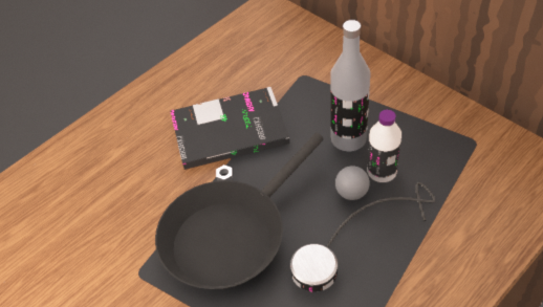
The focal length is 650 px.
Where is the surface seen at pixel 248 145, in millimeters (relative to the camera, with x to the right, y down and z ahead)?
(-47, -18, 1369)

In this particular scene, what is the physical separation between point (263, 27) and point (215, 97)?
0.26 metres

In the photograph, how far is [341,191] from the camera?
1.25 meters

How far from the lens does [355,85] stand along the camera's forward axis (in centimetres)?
122.2

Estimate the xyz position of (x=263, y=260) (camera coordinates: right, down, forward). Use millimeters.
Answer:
(-15, 200, 1208)

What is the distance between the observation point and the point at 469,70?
1476mm

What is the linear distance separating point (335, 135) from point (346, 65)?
7.46 inches

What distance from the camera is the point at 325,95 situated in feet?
4.84

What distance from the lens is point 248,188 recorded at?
127.3 cm

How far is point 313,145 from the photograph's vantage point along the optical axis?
1296 mm

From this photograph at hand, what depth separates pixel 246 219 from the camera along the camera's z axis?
4.168 ft

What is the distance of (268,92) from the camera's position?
146.4 cm

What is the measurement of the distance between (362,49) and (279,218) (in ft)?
1.79

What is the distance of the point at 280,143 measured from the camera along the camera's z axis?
1383mm

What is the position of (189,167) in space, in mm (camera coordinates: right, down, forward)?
(-172, 29, 1365)

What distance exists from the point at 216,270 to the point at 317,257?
0.19m
